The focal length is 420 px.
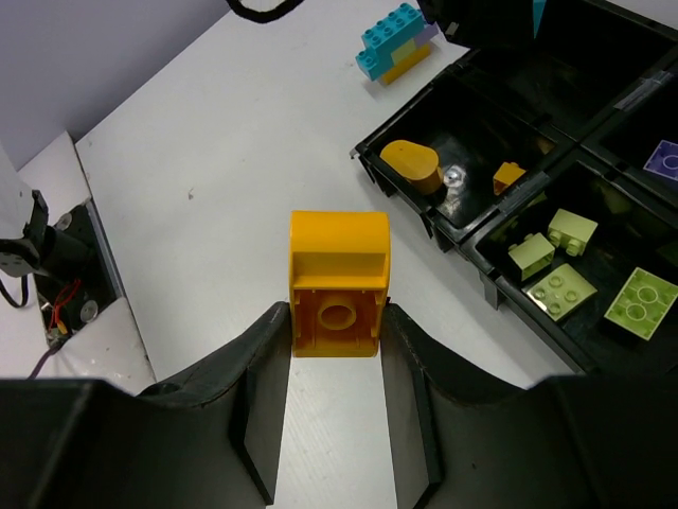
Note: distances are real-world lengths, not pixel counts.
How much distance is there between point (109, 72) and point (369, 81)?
47.0 cm

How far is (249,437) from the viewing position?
0.081m

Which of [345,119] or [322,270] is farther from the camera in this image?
[345,119]

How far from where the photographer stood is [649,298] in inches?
12.11

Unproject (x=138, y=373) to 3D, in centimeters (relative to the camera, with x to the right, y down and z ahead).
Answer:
(-22.8, 14.0, 48.0)

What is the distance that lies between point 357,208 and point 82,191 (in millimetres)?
462

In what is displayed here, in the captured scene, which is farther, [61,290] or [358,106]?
[61,290]

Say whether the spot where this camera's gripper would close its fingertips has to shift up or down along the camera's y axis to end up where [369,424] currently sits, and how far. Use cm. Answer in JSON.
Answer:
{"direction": "down", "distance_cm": 13.1}

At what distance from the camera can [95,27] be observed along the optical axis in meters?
0.645

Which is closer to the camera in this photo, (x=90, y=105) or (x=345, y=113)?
(x=345, y=113)

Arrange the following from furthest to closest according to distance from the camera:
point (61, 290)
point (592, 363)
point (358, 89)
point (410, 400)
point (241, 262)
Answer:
point (61, 290) → point (358, 89) → point (241, 262) → point (592, 363) → point (410, 400)

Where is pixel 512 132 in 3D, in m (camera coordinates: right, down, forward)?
(0.155, -0.106, 0.363)

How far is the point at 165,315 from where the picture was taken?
1.635 feet

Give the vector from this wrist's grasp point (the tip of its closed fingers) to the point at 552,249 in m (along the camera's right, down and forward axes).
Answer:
(0.175, -0.023, 0.186)

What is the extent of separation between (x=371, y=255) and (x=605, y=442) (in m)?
0.101

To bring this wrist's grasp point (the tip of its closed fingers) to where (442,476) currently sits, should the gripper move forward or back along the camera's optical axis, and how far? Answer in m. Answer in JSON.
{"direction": "back", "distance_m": 0.085}

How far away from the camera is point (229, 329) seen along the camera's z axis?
1.504 feet

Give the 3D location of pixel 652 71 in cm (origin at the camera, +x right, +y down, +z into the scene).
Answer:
(24.2, -13.8, 31.5)

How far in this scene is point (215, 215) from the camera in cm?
52.8

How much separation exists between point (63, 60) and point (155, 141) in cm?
21.0

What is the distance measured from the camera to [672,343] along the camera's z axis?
1.020ft

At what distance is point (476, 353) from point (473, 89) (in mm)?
232

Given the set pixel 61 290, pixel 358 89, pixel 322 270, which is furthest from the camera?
pixel 61 290

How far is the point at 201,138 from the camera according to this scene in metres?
0.594

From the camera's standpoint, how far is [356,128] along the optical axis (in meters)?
0.499

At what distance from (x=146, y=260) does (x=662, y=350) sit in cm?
55.0

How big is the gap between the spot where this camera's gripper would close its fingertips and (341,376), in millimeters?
263
